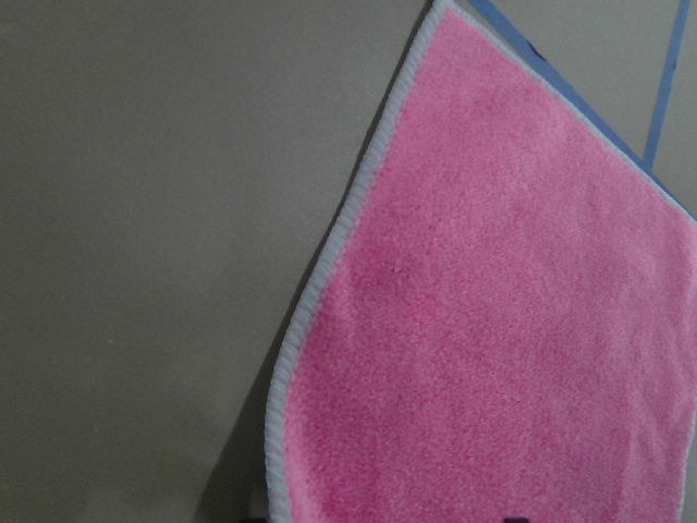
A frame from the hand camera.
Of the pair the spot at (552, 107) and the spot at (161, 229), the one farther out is the spot at (552, 107).
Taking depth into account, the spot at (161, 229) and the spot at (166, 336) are 3 centimeters apart.
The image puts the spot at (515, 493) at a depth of 21 centimeters.
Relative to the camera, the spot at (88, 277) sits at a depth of 15 centimeters.
